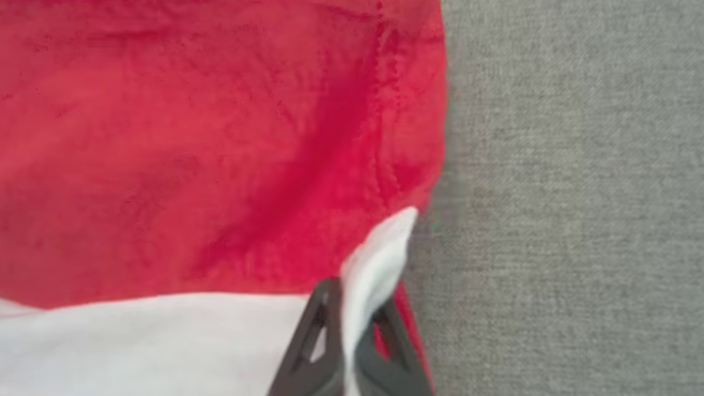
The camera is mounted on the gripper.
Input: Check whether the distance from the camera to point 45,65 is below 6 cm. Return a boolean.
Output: false
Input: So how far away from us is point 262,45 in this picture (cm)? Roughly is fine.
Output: about 12 cm
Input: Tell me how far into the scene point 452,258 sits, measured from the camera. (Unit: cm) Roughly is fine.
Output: about 13 cm
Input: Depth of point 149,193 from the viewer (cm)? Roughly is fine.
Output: about 12 cm
